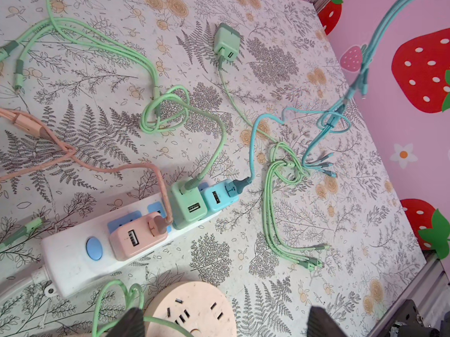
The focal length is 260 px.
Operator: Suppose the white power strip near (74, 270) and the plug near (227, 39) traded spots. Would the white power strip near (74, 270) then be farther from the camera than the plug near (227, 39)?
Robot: Yes.
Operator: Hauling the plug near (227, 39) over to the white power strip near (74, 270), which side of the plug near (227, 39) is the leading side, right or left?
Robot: Left.
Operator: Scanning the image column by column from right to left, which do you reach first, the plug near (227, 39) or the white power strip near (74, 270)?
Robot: The plug.
